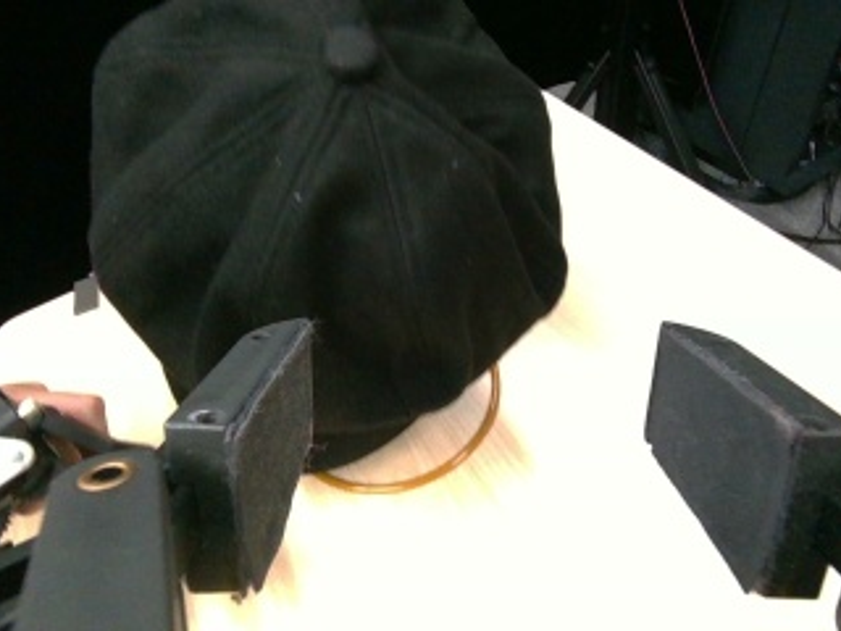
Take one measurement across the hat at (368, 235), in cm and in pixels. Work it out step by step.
True size ~ 19.8 cm
Edges: (90, 235), (558, 235)
Size in pixels = 558 - 90 = 468 px
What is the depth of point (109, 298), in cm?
24.2
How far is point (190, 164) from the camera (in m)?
0.207
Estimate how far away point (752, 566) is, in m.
0.073
